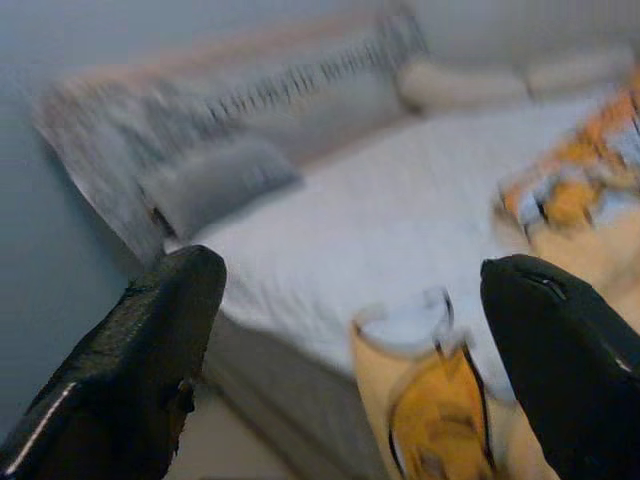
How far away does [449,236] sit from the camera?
693 mm

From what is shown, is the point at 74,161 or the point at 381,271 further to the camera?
the point at 74,161

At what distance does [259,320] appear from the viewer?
0.757 m

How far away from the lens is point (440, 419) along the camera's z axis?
38.0 centimetres

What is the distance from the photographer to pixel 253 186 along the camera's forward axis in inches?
43.66

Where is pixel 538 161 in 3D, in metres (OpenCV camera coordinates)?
(0.463, -0.176, 0.884)

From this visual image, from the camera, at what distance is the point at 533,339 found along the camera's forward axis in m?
0.080

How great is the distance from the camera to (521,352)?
0.085 metres

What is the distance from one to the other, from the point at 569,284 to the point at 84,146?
48.66 inches

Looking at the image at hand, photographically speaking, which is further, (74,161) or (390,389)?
(74,161)

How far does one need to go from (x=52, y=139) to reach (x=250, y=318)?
734mm

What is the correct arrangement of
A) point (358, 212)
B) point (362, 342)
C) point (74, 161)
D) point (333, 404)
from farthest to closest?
1. point (74, 161)
2. point (358, 212)
3. point (333, 404)
4. point (362, 342)

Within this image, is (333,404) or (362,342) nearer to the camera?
(362,342)

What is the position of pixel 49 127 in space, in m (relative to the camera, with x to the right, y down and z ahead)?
(-0.699, -0.295, 1.038)

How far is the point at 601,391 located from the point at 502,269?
0.034 metres

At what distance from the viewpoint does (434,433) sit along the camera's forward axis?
380 mm

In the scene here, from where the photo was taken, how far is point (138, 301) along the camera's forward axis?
0.235 feet

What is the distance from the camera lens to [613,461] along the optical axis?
0.204 ft

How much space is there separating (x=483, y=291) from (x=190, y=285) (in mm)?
70

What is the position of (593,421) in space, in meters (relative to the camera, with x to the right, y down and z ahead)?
(0.043, 0.028, 0.065)

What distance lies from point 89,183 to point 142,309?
3.847 feet

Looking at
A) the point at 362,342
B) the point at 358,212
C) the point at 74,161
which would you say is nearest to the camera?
the point at 362,342
